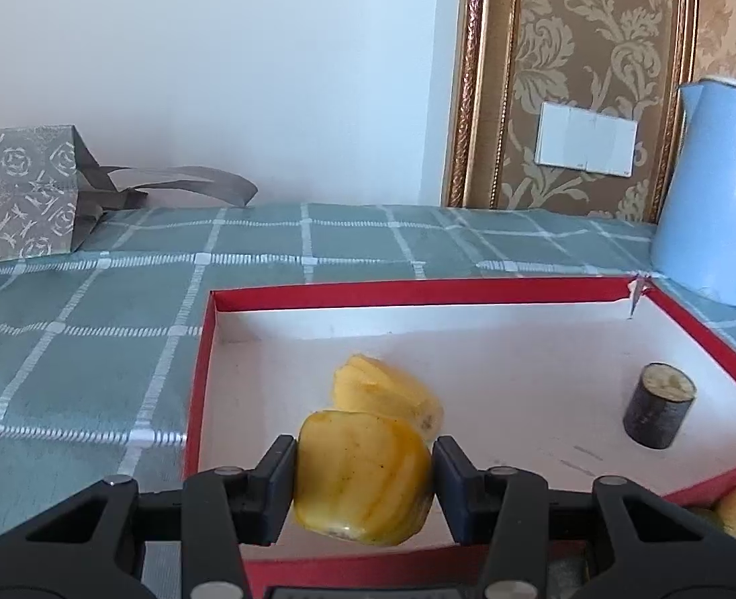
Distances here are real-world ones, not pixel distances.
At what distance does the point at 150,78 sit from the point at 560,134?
0.587 metres

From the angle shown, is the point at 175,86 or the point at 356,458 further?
the point at 175,86

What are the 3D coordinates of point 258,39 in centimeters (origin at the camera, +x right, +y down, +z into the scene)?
(-15.0, -36.4, 62.3)

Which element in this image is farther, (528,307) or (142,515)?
(528,307)

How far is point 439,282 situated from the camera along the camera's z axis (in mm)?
321

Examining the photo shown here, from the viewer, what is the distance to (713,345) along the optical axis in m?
0.279

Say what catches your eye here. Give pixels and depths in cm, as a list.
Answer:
- yellow fruit chunk (362, 478): 12.7 cm
- red tray (411, 293): 31.8 cm

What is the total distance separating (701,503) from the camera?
0.172 m

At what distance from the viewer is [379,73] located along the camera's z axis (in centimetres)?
67.2

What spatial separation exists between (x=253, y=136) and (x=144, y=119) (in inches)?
6.48

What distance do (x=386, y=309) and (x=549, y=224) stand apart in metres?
0.349

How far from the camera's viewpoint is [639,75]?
0.634 metres

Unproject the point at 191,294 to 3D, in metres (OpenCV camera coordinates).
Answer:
(-0.130, -0.005, 0.355)

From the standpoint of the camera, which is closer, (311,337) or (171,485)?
(171,485)

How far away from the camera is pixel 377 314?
0.314 meters

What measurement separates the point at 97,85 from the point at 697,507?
2.606ft

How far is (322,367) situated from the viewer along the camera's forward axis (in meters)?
0.281

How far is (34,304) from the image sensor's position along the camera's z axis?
1.062 ft
